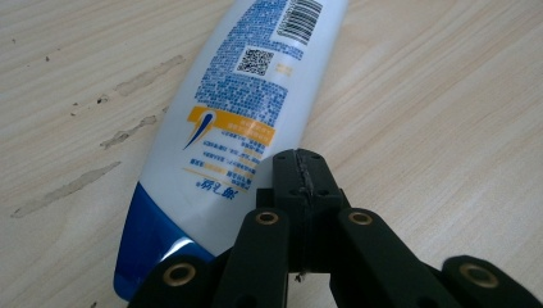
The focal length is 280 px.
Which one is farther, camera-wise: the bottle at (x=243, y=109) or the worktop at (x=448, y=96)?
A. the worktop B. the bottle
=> A
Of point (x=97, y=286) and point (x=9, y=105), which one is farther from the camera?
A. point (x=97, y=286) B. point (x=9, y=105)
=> B
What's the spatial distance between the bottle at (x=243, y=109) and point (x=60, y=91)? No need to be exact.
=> 4 inches
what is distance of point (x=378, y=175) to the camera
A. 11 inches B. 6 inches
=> B
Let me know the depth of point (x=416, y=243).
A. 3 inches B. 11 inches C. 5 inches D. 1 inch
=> C
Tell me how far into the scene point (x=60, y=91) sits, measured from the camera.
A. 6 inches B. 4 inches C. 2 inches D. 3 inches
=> A
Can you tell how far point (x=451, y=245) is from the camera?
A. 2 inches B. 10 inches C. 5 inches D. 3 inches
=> C
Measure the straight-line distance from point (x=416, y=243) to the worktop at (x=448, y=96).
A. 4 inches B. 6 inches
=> A
